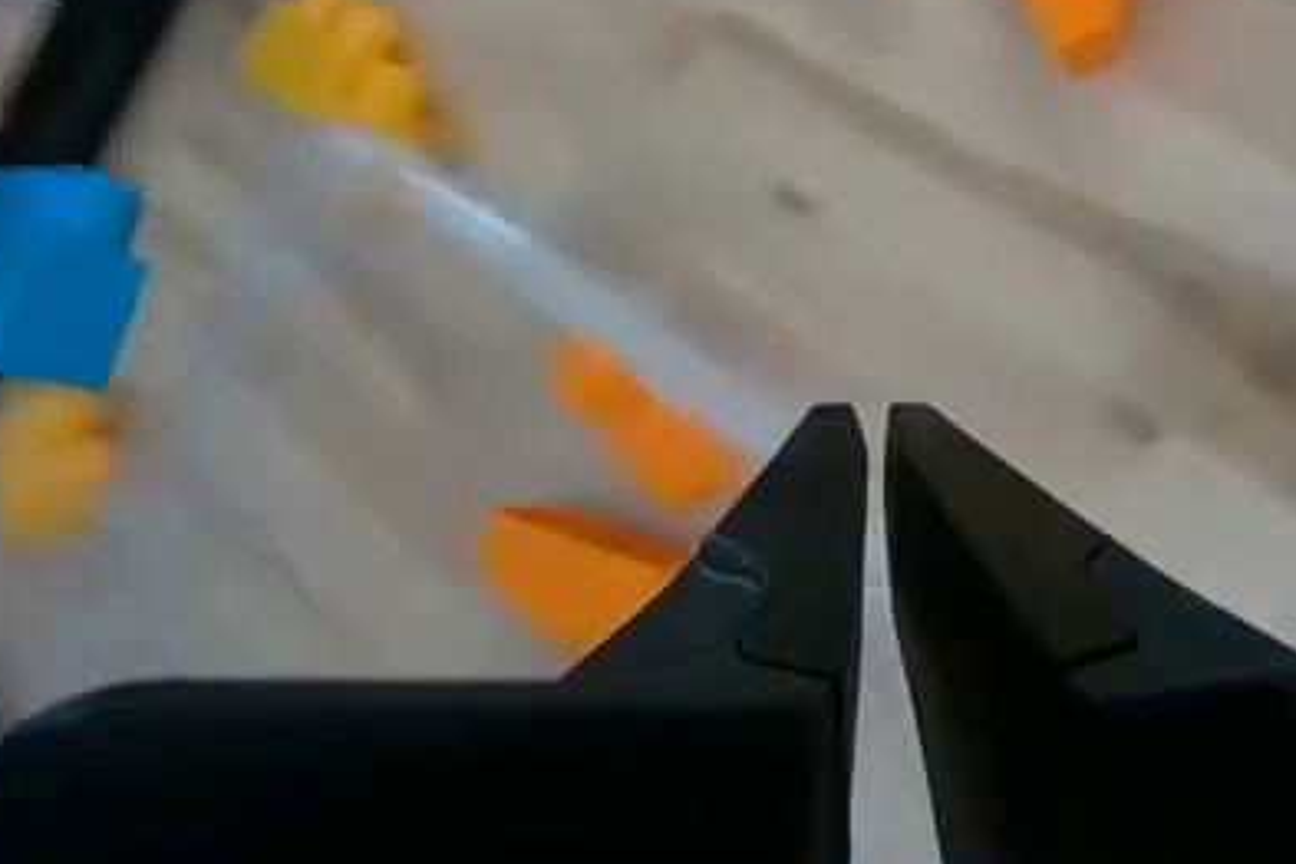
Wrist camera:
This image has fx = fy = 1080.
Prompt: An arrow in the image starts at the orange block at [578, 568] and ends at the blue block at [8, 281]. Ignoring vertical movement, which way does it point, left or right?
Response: Left.

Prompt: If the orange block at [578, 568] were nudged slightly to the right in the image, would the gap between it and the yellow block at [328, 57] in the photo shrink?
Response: No.

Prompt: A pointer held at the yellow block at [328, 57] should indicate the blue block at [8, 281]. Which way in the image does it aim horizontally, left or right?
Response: Left.

